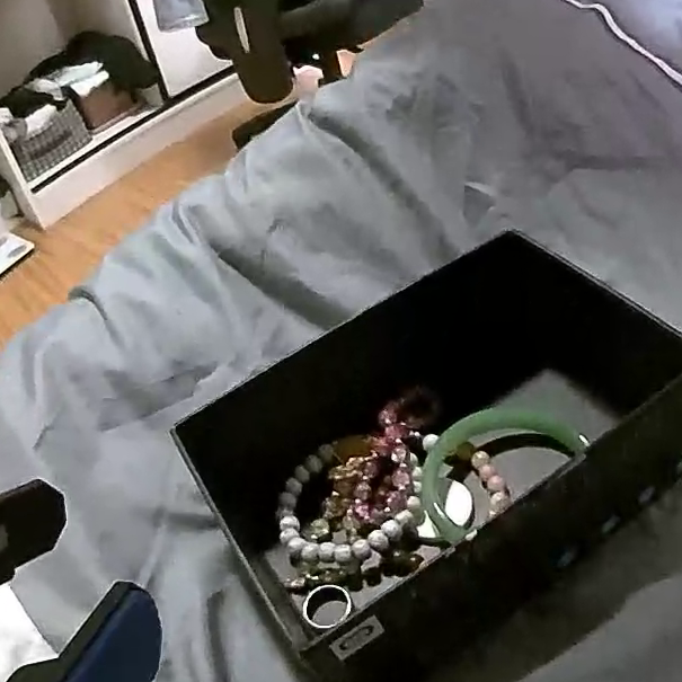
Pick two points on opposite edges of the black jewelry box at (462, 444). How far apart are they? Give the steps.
True size: about 13.2 cm
Edges: (377, 304), (547, 583)
Size in the image = sqrt((547 - 377)^2 + (583 - 304)^2) = 327 px
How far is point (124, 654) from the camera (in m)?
0.093
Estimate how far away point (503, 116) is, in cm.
36.2
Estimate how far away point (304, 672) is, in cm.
24.0
